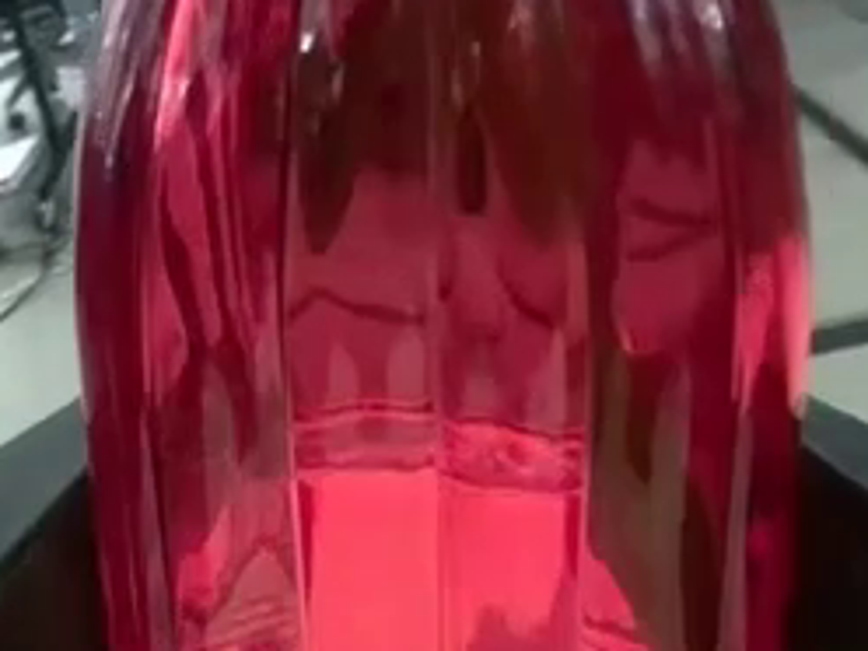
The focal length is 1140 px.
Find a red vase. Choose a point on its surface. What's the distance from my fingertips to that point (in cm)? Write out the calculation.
Where the fingertips would meet: at (438, 419), depth ≈ 11.0 cm
Red vase: at (446, 257), depth ≈ 7.6 cm
Forward = object depth − fingertip depth = 7.6 − 11.0 = -3.4 cm
Right of the fingertips ≈ -0.2 cm
Down from the fingertips ≈ -1.7 cm
Total distance = √(forward² + right² + down²) = √((-3.4)² + (-0.2)² + (-1.7)²) = 3.8 cm
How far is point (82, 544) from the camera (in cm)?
7.7
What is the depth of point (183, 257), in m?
0.08
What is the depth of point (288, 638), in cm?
8.4
